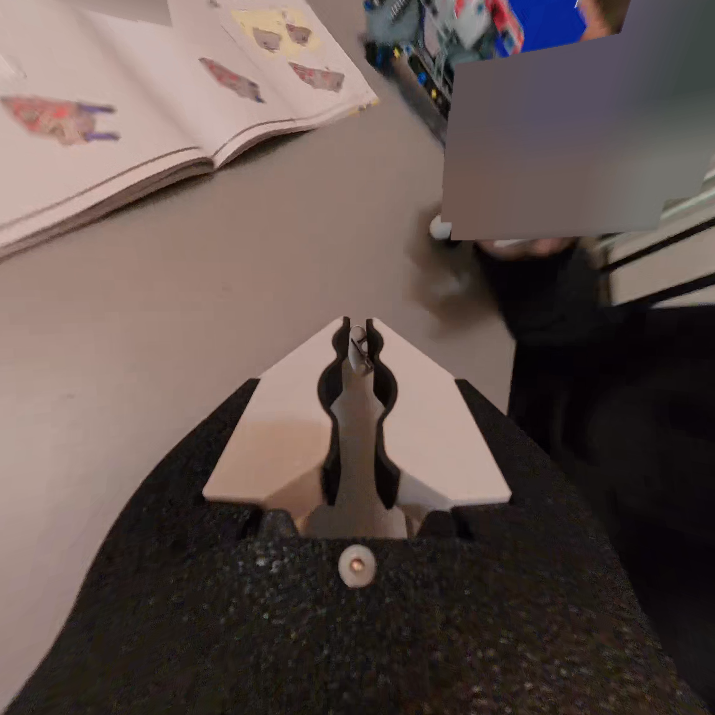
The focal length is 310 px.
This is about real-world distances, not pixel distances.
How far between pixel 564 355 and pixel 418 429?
274 mm

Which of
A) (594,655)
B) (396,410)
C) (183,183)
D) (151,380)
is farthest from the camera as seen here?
(183,183)

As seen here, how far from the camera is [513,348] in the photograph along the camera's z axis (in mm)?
290

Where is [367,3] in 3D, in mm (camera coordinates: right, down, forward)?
(8, -295, 255)

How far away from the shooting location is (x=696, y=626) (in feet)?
0.515

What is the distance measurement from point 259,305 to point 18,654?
14.0 cm

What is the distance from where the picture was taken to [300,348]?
0.113 metres

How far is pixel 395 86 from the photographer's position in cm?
29.6

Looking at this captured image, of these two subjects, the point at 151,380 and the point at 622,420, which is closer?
the point at 151,380

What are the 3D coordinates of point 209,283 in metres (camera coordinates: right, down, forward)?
(-0.072, -0.035, 0.149)

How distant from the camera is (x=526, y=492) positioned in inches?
2.56

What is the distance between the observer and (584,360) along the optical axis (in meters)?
0.289

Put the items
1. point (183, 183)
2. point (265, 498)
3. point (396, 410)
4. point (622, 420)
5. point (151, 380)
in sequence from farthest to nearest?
point (622, 420) → point (183, 183) → point (151, 380) → point (396, 410) → point (265, 498)

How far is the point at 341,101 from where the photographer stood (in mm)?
241

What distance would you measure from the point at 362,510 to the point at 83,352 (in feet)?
0.460

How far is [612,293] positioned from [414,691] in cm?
377.4

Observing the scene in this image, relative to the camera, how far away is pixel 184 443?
76 mm

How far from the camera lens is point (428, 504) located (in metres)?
0.067

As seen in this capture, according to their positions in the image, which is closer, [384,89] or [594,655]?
[594,655]

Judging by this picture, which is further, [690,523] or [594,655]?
[690,523]

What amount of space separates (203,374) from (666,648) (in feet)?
0.873

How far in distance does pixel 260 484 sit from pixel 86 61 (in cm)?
19.0

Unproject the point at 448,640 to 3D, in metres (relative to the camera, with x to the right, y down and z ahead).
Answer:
(0.012, 0.039, 0.043)
